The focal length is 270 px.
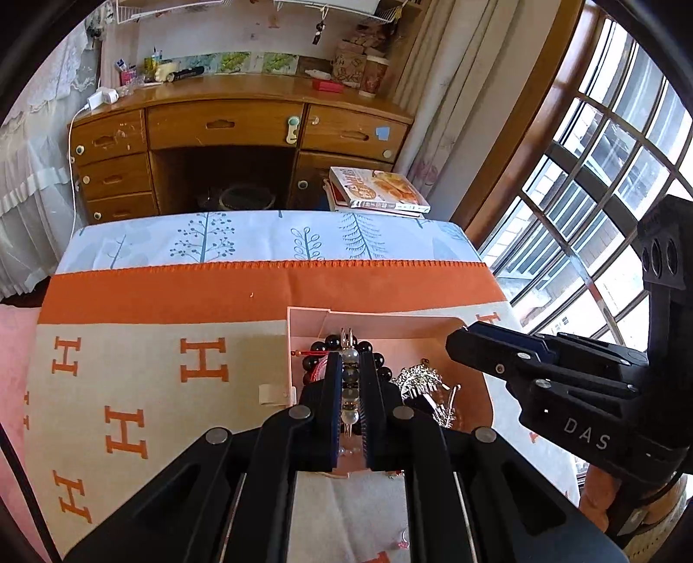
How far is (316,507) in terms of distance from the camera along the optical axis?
6.28 inches

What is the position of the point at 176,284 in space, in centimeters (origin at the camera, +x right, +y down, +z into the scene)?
(-18.0, -1.0, 24.3)

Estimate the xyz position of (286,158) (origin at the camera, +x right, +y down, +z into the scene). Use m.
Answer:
(-0.207, -0.479, 0.844)

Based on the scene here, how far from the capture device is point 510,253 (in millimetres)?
697

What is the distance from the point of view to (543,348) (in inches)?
4.69

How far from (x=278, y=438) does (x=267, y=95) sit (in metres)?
0.795

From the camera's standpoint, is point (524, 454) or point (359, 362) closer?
point (359, 362)

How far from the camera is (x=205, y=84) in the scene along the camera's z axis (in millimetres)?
593

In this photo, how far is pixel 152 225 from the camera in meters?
0.283

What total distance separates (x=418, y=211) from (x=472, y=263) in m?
0.331

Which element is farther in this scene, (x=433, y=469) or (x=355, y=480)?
(x=355, y=480)

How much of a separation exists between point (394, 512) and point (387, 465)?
0.170 meters

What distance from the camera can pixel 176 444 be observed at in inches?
6.23

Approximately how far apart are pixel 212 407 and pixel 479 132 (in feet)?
2.961

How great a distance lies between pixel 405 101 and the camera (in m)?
0.730

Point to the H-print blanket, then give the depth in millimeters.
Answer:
[130, 368], 179 millimeters

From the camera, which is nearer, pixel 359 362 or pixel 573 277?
pixel 359 362

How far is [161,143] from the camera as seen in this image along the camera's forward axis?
0.576 m
